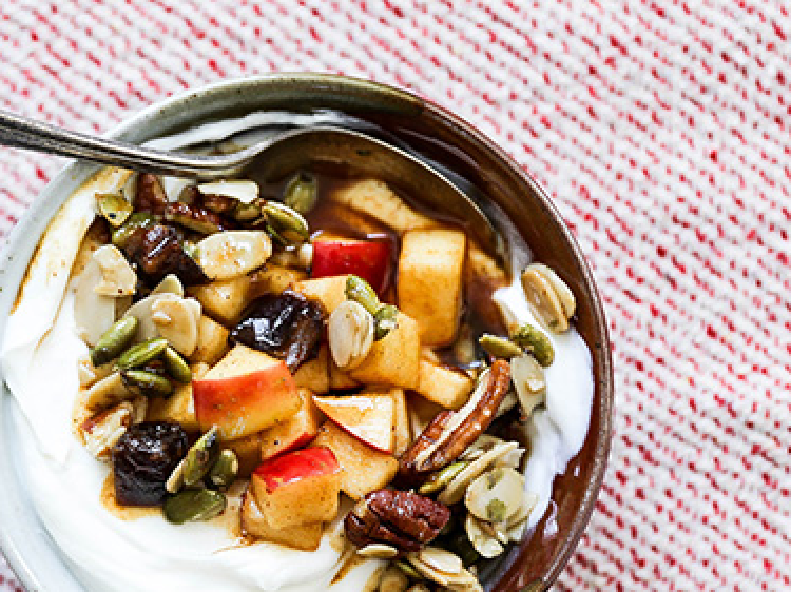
From this vantage point, how far off is the metal spoon at <47, 137> in mm?
472 millimetres.
How far is the pecan half at <458, 424> from me, looking through this camera in mm?
478 millimetres.
Give an estimate of the distance between the metal spoon at <47, 137> and the pecan half at <458, 424>. I need it in mm.
103 millimetres.
Please tell me the depth of the cooked apple cube at <433, 281> as seen from the camera. I need it in mm.
484 millimetres.
What's the distance from my viewpoint to the spot at pixel <144, 504> in mm?
478 millimetres.
What distance separates the spot at pixel <228, 314> from the camera in mm?
484 millimetres.
Check: the spot at pixel <621, 36> nearer than 820 millimetres to camera?
Yes.
Distance, the spot at pixel <144, 504> to the cooked apple cube at <433, 281> in mm?
77 millimetres.
